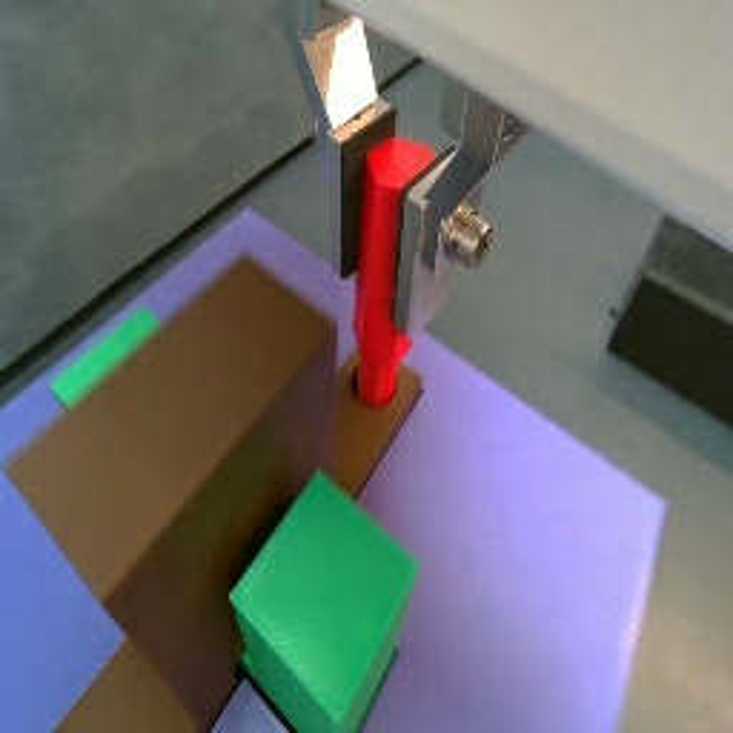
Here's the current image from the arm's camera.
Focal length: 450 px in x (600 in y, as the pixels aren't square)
Question: Give me the depth of the spot at column 579, row 473. In inches, please. Reply in plain English.
Answer: Somewhere near 7.0 inches.

Question: Give me the depth of the spot at column 253, row 634. In inches, please. Reply in plain English.
Answer: Somewhere near 3.7 inches.

Question: Give me the depth of the spot at column 605, row 316. In inches, please. Reply in plain English.
Answer: Somewhere near 12.1 inches.

Question: Give me the depth of the spot at column 18, row 405. In inches, please. Reply in plain English.
Answer: Somewhere near 7.1 inches.

